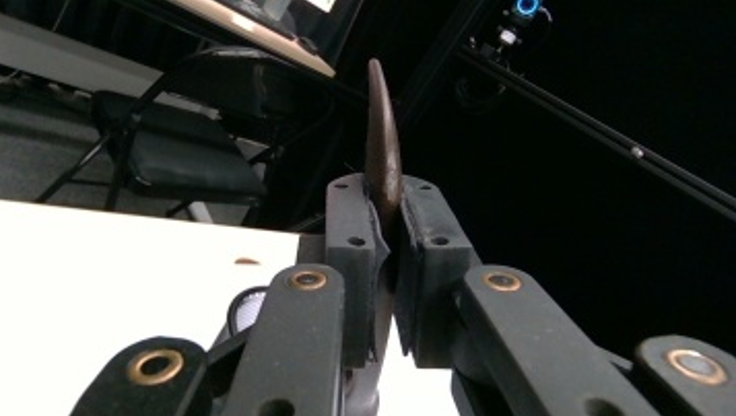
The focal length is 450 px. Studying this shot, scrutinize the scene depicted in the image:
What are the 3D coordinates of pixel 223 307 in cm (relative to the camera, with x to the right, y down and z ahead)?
(-13.8, 9.5, 41.8)

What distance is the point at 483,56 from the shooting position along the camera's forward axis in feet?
4.431

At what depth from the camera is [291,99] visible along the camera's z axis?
107.6 cm

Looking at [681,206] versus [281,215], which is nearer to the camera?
[681,206]

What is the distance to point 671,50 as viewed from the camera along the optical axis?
41.92 inches

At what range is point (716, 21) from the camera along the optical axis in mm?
1016

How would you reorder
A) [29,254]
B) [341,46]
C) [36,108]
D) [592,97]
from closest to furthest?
[29,254] < [592,97] < [341,46] < [36,108]

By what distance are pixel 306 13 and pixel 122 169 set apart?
3.173 ft

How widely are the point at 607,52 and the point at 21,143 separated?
5.859ft

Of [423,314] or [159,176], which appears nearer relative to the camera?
[423,314]

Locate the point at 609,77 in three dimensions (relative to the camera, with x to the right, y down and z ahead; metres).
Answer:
(0.607, -0.330, 1.152)

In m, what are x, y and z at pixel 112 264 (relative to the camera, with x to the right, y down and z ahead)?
(-0.226, 0.050, 0.383)

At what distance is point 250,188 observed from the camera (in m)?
1.180

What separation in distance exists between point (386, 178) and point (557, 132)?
1.237 m

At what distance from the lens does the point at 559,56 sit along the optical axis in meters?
1.255

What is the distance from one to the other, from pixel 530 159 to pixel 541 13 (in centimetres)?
42.8

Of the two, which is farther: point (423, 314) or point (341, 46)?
point (341, 46)

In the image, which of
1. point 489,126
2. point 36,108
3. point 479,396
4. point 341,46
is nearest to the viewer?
point 479,396

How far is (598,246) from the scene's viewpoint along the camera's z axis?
3.635 ft

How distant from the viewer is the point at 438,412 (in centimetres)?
47.4

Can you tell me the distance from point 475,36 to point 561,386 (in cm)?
147.2

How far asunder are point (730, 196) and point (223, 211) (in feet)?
5.106

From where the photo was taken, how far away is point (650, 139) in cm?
106.2
